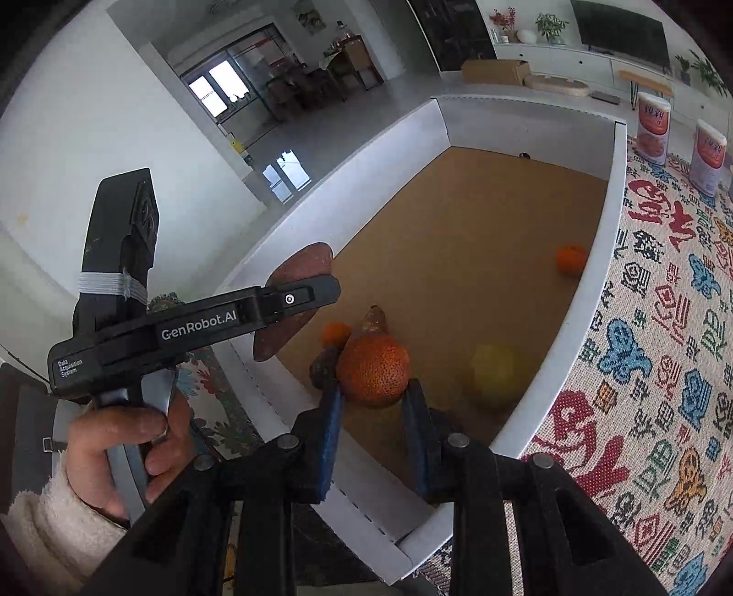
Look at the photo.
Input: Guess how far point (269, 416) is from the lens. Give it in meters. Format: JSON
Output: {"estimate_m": 0.173}
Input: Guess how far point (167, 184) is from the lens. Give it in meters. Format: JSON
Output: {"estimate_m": 1.291}
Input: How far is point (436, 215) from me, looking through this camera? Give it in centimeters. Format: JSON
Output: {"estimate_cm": 33.7}
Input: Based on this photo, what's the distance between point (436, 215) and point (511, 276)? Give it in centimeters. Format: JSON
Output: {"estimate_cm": 13.4}
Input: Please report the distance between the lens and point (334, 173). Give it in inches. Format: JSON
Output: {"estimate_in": 12.3}
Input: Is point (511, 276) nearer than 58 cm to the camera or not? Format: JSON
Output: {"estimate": true}
